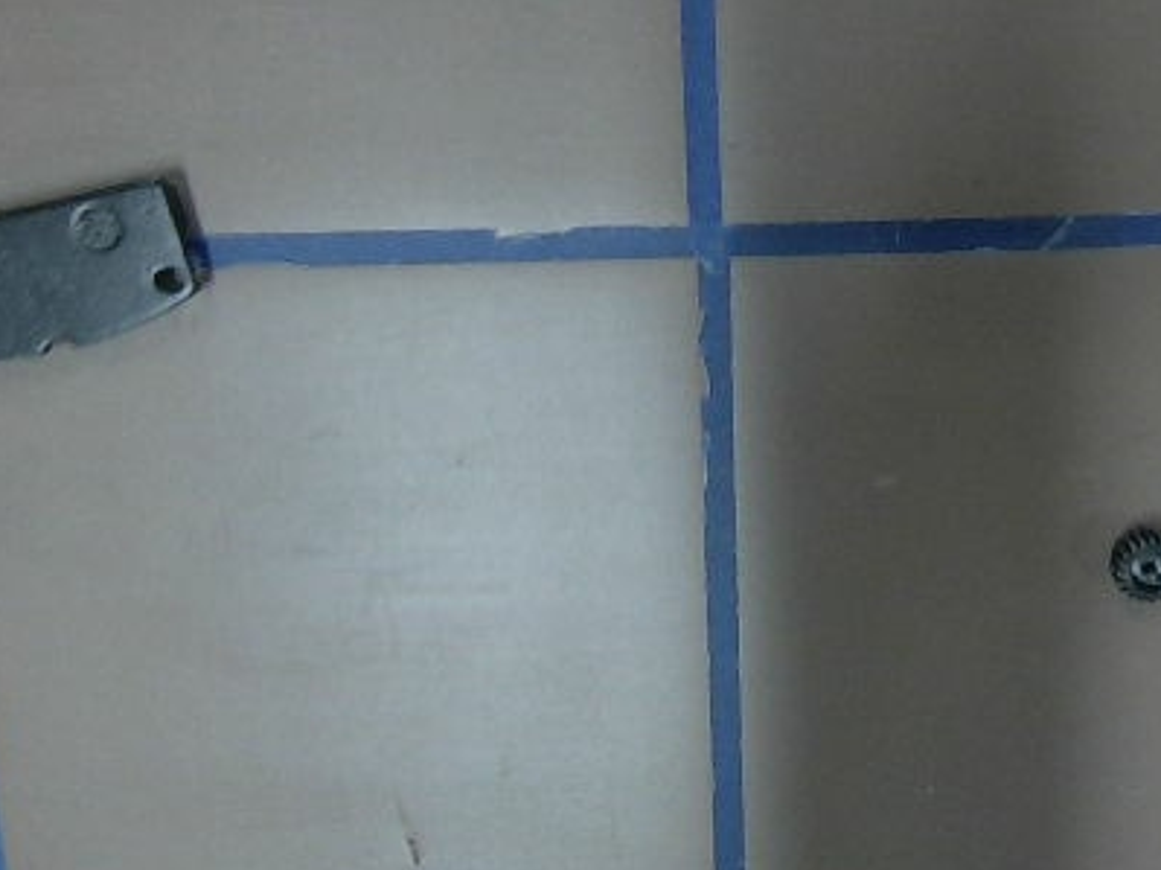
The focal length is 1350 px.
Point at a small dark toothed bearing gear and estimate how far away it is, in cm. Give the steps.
Pixel: (1144, 557)
Opposite edges: (1146, 525), (1146, 600)
Span in pixels = 600 - 525 = 75 px
True span ~ 2.4 cm
Depth = focal length * true span / span in pixels = 1350 * 2.4 / 75 = 43.2 cm
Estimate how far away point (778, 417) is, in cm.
41.3
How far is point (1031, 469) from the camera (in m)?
0.417
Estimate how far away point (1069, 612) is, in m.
0.428
